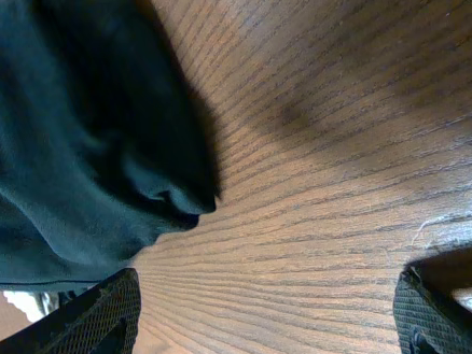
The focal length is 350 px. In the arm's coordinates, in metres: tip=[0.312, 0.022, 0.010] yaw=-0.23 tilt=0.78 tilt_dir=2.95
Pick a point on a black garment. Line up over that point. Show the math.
Black garment: pixel (71, 175)
Where the gripper would land: (330, 252)
Gap right in the image ≈ -0.097 m
Gap up in the image ≈ 0.008 m
Image right, in the arm's axes = (cos(yaw), sin(yaw)) = (cos(-0.23), sin(-0.23)) = (0.974, -0.228)
Image up, in the arm's axes = (-sin(yaw), cos(yaw)) = (0.228, 0.974)
Move = gap right * image right + gap up * image up = -0.097 * (0.974, -0.228) + 0.008 * (0.228, 0.974) = (-0.093, 0.030) m
Target = tip + move = (0.312, 0.022) + (-0.093, 0.030) = (0.219, 0.052) m
Length of the move = sqrt((-0.093)^2 + 0.030^2) = 0.098 m
Lined up before moving (within 0.02 m)? 0.098 >= 0.02, so no
